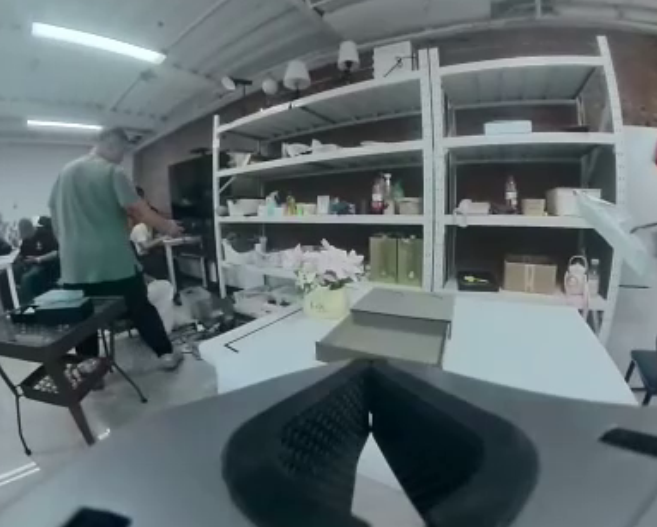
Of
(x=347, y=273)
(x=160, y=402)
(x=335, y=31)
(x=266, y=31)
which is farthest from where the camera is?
(x=266, y=31)

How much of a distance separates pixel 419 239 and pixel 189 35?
2930 millimetres

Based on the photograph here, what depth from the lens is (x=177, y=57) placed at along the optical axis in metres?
2.27

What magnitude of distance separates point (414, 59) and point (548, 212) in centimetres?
125.4

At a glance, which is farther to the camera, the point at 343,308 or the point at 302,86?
the point at 302,86

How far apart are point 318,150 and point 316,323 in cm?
134.6

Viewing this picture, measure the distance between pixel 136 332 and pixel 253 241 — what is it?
1.52 meters

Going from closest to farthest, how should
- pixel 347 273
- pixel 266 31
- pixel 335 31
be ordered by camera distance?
pixel 347 273
pixel 335 31
pixel 266 31

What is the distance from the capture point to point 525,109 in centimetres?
133.8

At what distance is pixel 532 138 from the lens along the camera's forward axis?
3.099ft

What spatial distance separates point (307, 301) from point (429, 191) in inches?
38.76

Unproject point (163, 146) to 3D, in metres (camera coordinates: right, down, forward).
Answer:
(-3.031, -2.021, 4.078)

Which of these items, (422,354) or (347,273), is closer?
(422,354)

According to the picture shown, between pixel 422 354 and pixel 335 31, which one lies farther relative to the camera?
pixel 335 31

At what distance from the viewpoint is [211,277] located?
11.185ft

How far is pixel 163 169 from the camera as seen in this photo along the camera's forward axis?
414.9 centimetres

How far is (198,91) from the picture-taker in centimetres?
317.2

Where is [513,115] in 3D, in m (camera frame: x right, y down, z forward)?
(1.321, -1.053, 1.403)

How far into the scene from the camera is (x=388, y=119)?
6.286 ft

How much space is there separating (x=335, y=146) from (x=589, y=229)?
5.848ft

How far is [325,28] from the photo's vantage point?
1.68 m

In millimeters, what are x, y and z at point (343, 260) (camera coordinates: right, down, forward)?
(39, -8, 653)

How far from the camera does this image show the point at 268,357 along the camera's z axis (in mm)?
514
